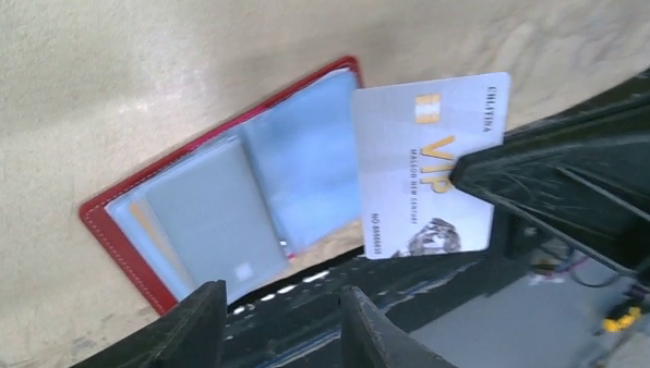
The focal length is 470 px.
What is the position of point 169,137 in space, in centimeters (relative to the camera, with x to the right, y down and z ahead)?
(-7.3, -2.1, 21.8)

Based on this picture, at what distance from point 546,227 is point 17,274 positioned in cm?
22.8

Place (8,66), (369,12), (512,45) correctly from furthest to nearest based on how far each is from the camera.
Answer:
(512,45) → (369,12) → (8,66)

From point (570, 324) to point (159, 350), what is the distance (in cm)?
69.7

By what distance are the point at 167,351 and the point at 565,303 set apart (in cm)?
63.1

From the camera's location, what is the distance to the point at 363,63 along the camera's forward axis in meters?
0.264

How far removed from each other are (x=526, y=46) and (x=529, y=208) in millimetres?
196

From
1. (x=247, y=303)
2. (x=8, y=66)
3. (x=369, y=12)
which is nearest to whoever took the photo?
(x=8, y=66)

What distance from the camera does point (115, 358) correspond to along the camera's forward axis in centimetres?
8.1

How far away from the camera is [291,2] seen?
8.84 inches

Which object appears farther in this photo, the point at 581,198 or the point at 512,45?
the point at 512,45

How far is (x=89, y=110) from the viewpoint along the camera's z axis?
19.3 cm

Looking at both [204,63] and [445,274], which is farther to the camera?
[445,274]

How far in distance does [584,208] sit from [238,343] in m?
0.218

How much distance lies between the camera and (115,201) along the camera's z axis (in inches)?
8.32

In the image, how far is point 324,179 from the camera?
27.4cm

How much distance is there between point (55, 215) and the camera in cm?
20.3

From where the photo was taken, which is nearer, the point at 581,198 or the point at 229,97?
the point at 581,198

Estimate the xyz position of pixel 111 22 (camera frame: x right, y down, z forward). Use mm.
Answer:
(-84, -63, 185)

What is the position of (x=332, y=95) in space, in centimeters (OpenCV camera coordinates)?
(0.3, -4.6, 25.0)

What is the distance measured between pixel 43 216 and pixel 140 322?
8.6 cm

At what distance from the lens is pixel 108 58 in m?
0.189

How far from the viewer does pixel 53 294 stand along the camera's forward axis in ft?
0.715
